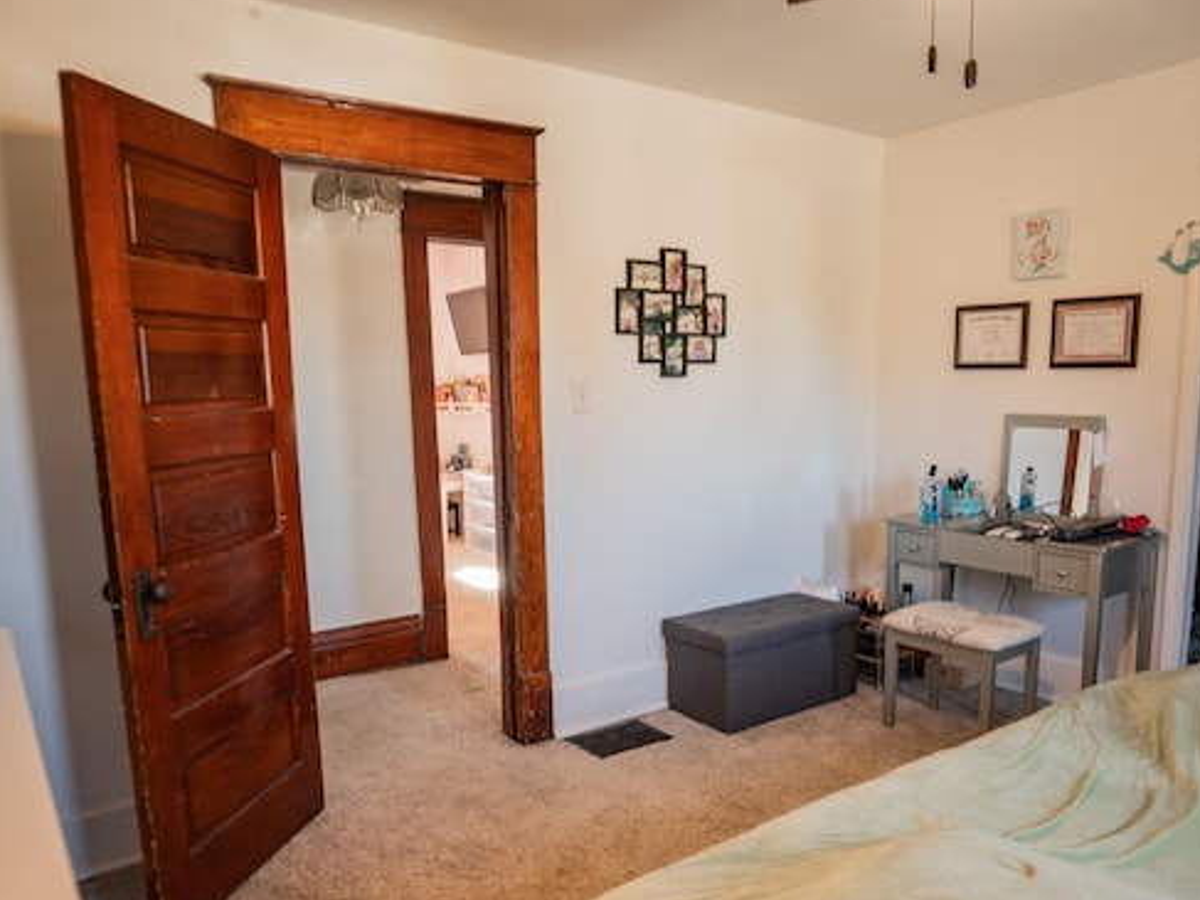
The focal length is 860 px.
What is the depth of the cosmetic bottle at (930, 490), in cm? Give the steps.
Edges: (930, 464), (930, 525)
True size ~ 25.1 cm
Size in pixels = 525 - 464 = 61 px
Distance from the camera = focal length * true size / size in pixels = 860 * 25.1 / 61 = 353.9 cm
